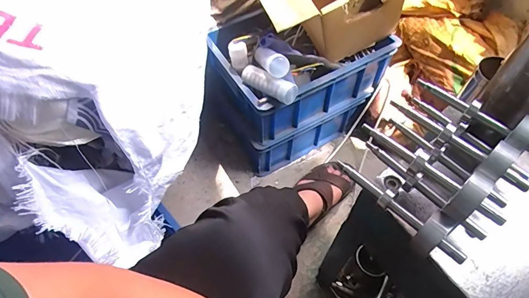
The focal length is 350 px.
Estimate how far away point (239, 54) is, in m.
0.750
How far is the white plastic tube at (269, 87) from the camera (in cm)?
73.2
